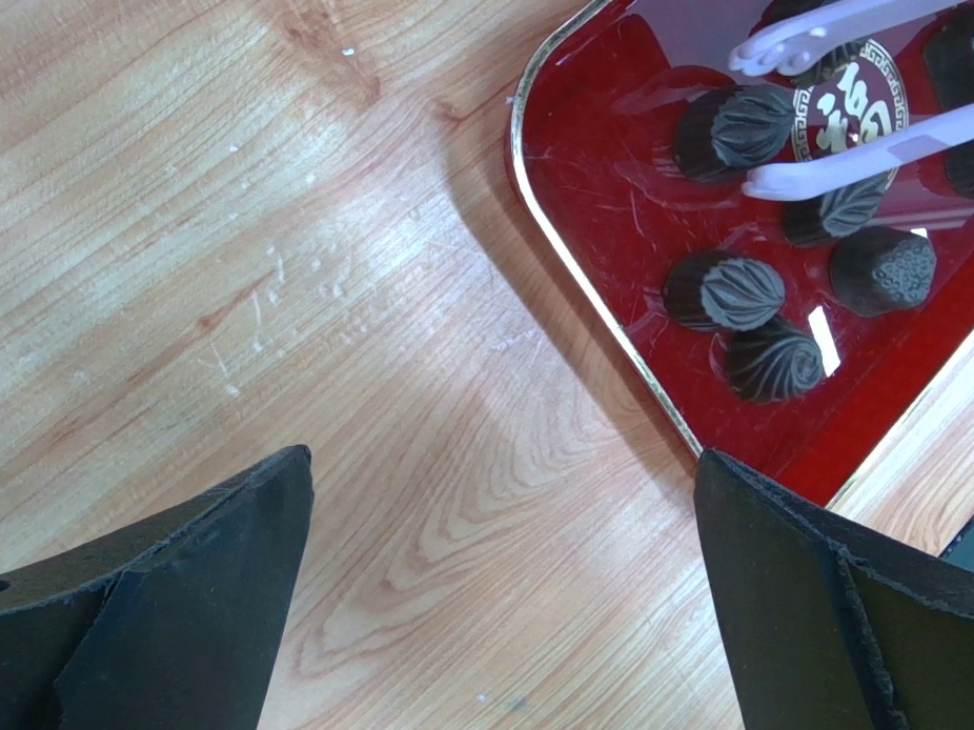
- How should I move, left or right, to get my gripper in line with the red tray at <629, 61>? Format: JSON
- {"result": "right"}
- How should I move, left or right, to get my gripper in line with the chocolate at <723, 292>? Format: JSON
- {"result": "right"}
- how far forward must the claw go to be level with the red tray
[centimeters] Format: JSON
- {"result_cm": 10.6}
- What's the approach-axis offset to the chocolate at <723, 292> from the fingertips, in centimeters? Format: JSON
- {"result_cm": 6.3}
